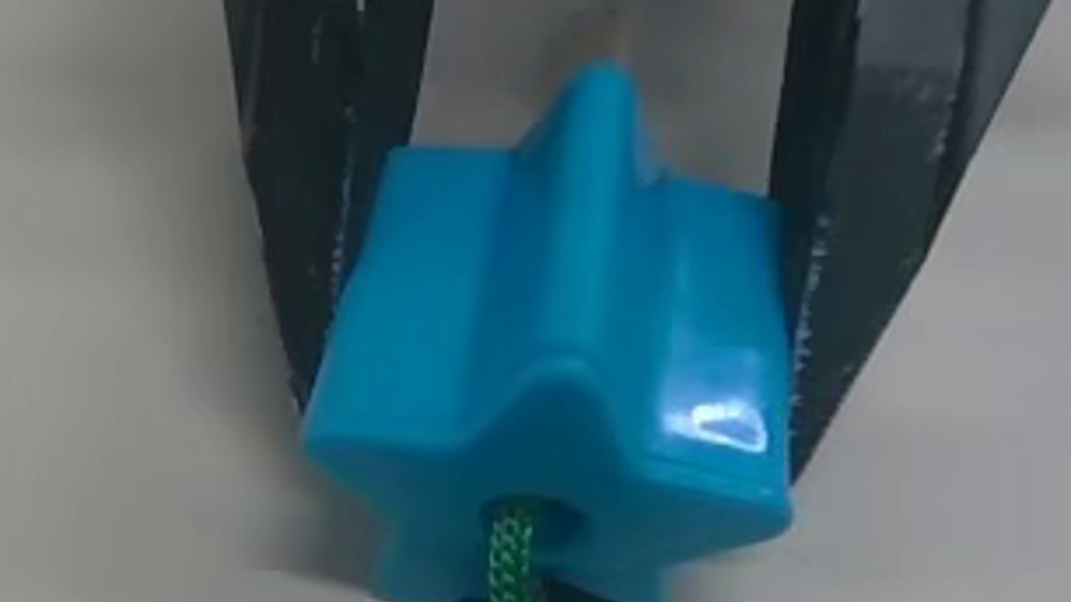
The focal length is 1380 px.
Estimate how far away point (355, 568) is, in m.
0.108
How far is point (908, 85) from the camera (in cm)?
9.4
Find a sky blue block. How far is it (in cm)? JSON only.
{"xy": [561, 376], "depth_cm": 8.6}
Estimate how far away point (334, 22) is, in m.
0.098
